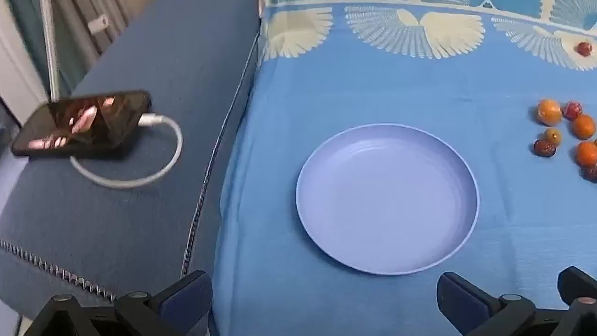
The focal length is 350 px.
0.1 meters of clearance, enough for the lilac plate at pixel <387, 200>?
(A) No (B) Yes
(A)
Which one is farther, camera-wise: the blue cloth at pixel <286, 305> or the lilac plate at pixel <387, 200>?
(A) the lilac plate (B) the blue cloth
(A)
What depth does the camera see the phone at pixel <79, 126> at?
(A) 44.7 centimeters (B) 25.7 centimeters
(B)
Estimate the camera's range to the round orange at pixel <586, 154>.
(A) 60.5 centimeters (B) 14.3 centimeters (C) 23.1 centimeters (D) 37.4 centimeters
(D)
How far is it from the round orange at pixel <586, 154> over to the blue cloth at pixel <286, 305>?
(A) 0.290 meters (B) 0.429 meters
(B)
